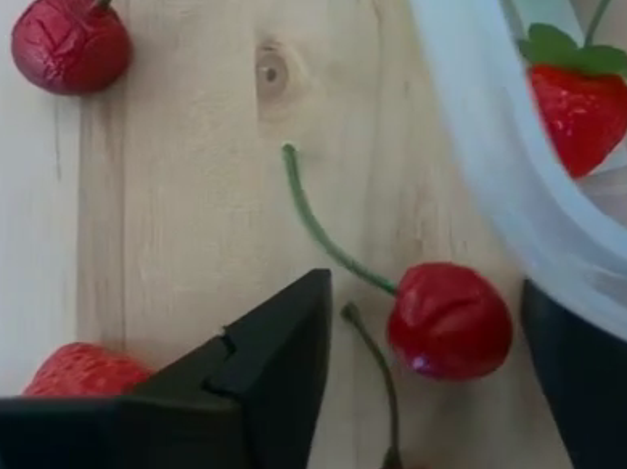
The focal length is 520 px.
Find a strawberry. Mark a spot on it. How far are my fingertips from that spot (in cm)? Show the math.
Where the fingertips would meet: at (430, 291), depth ~ 11.0 cm
Strawberry: at (86, 371), depth ~ 10.4 cm
Ahead = object depth - fingertip depth = 10.4 - 11.0 = -0.6 cm
Right of the fingertips ~ -7.0 cm
Down from the fingertips ~ 1.5 cm
Distance = sqrt(ahead**2 + right**2 + down**2) = sqrt((-0.6)**2 + (-7.0)**2 + 1.5**2) = 7.2 cm
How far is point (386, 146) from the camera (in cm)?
11.9
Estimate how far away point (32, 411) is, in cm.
3.5
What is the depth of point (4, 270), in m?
0.12
